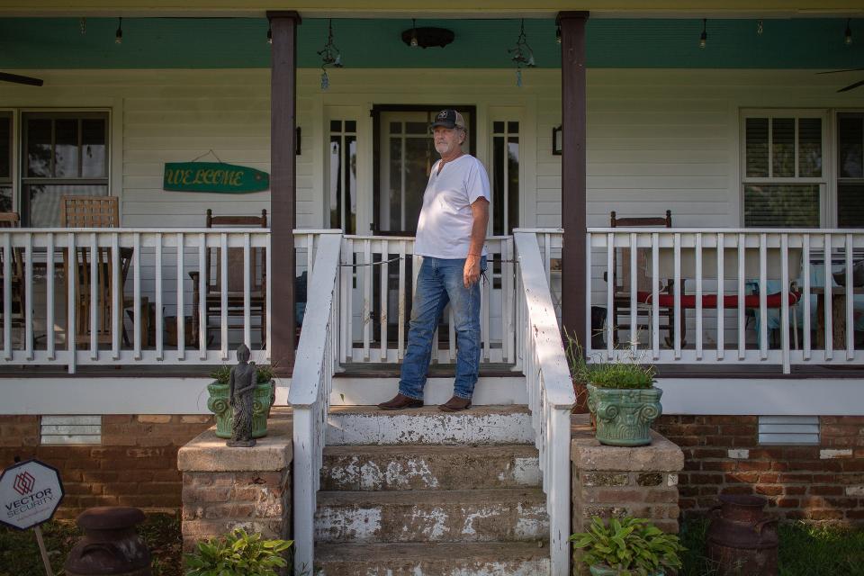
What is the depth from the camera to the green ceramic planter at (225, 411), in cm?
417.2
